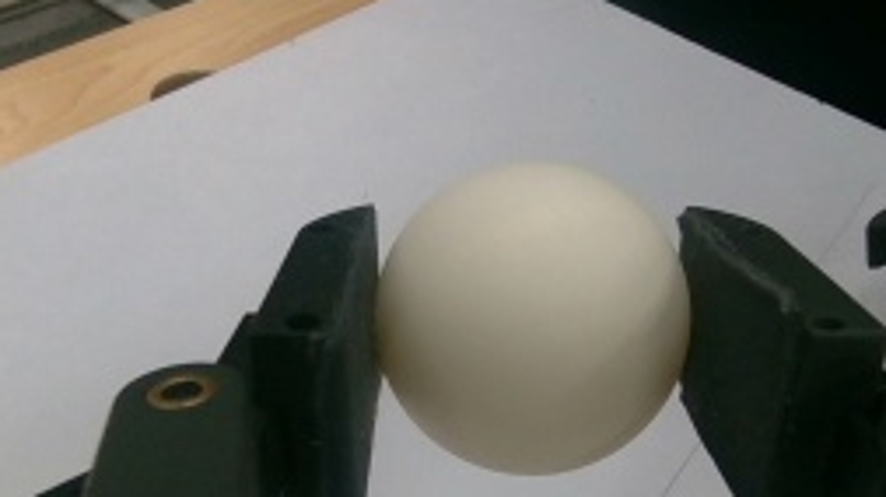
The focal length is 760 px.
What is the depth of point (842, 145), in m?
0.43
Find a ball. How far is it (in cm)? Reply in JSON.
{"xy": [534, 306], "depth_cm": 9.9}
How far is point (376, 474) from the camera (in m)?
0.25
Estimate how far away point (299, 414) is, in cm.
8.3
